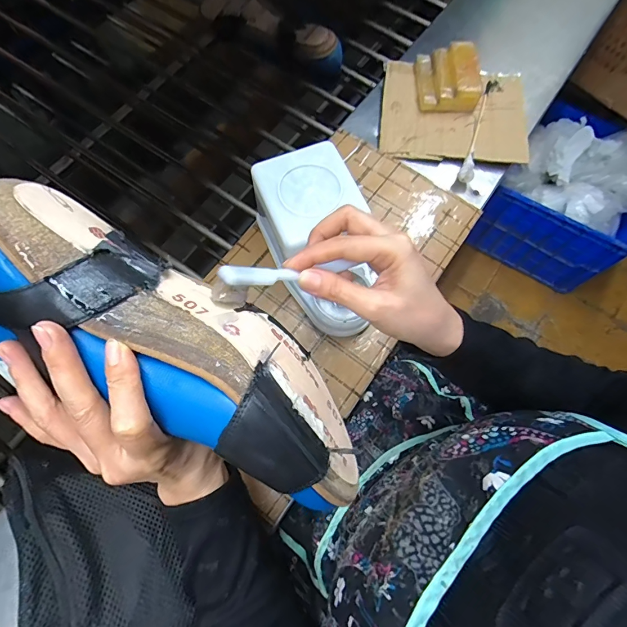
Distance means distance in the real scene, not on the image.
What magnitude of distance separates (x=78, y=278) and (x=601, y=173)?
140.8cm

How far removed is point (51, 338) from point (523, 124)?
641mm

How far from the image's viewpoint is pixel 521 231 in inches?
48.65

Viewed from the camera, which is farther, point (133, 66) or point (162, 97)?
point (133, 66)

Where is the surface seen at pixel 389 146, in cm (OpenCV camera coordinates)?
(11.0, -24.1, 54.9)

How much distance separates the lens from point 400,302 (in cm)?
25.5

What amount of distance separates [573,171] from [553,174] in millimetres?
50

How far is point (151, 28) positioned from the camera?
1106mm

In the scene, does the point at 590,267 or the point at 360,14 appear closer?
the point at 360,14

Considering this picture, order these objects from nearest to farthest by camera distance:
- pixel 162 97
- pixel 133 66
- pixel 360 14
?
pixel 360 14
pixel 162 97
pixel 133 66

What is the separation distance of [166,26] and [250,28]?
70.8 centimetres

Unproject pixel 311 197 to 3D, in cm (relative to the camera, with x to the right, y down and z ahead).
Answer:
(-0.2, -11.9, 39.2)

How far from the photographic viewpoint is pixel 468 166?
20.33 inches

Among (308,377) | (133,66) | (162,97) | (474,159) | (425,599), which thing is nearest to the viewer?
(425,599)

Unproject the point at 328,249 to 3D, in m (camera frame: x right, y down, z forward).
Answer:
(0.010, -0.043, 0.256)

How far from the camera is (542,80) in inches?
24.35

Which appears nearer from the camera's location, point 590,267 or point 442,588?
point 442,588

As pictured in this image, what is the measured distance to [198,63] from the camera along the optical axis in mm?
1158

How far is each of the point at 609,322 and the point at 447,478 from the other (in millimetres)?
1468

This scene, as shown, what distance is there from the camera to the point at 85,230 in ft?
0.677

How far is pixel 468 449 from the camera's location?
0.794 feet

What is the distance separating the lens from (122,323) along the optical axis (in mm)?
193

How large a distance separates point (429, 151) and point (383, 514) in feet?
1.591
